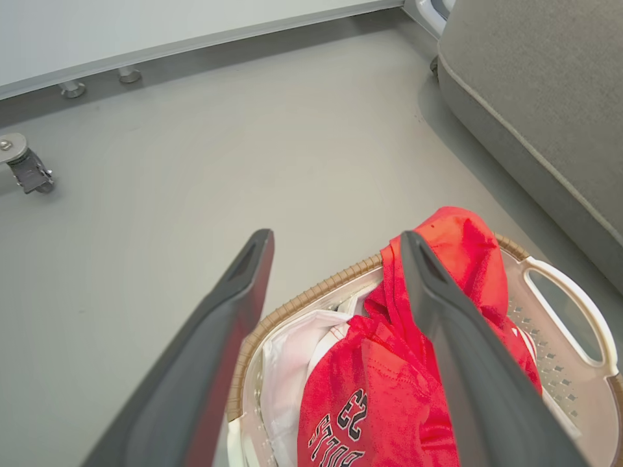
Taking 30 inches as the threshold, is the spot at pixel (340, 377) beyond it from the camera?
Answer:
No
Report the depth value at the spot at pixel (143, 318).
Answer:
About 15.6 inches
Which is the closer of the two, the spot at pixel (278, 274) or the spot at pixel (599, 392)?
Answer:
The spot at pixel (599, 392)
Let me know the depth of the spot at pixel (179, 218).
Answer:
About 18.0 inches
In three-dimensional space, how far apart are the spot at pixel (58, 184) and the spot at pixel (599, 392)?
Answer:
About 27.0 inches
